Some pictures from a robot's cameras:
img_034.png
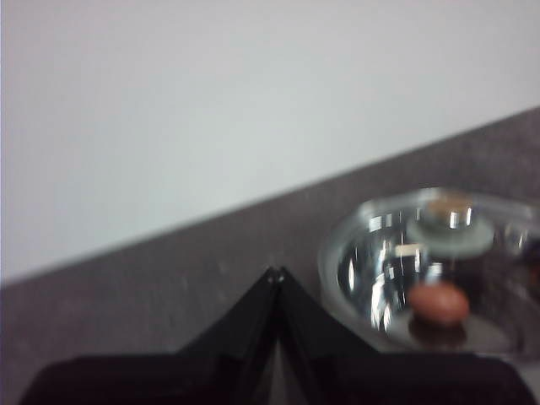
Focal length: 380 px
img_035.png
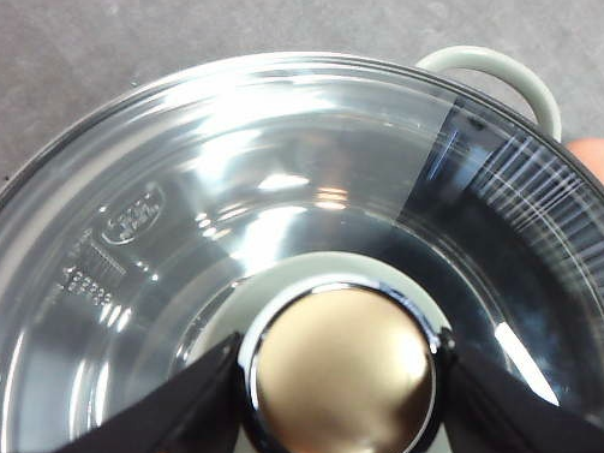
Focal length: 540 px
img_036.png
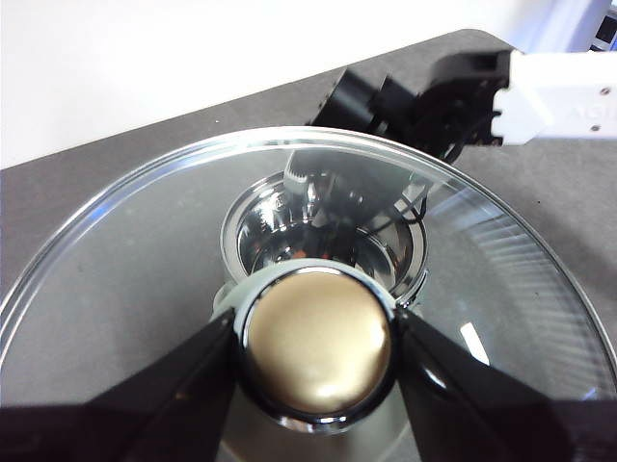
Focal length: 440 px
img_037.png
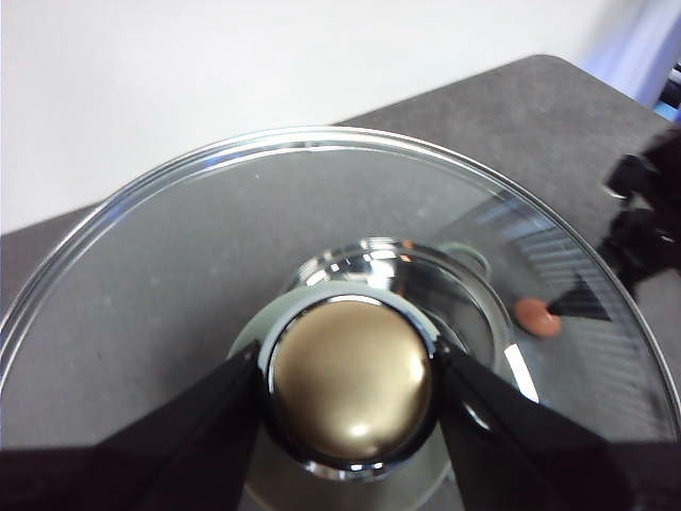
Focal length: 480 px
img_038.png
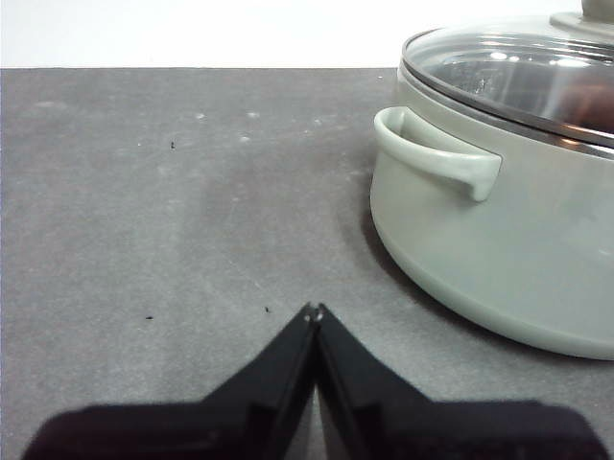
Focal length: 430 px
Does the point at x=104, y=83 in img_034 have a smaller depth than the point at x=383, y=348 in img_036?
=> nope
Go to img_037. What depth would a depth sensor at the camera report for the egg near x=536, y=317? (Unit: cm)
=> 61.3
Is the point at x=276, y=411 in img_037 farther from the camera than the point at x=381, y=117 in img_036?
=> nope
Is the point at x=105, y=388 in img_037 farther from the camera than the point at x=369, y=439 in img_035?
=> yep
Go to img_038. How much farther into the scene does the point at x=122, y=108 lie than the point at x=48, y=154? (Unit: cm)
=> 10.3
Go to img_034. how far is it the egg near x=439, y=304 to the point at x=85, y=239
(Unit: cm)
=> 63.3
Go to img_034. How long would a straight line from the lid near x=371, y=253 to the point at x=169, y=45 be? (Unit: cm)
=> 48.4
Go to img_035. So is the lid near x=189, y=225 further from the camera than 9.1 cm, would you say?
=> yep
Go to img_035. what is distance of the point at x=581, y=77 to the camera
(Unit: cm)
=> 37.4
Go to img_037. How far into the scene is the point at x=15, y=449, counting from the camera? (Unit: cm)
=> 6.1
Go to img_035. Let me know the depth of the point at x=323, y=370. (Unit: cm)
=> 10.8
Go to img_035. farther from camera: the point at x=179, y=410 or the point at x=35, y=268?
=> point at x=35, y=268
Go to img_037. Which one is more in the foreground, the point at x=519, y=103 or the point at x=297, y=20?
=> point at x=297, y=20
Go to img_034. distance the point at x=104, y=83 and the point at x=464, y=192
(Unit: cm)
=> 67.1
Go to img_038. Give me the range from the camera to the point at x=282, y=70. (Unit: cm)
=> 69.0
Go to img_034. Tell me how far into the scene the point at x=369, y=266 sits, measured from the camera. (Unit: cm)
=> 43.7
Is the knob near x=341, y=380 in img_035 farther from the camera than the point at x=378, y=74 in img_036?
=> nope
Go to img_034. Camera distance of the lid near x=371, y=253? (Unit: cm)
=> 43.7
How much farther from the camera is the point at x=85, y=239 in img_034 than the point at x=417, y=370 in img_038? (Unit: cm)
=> 49.1
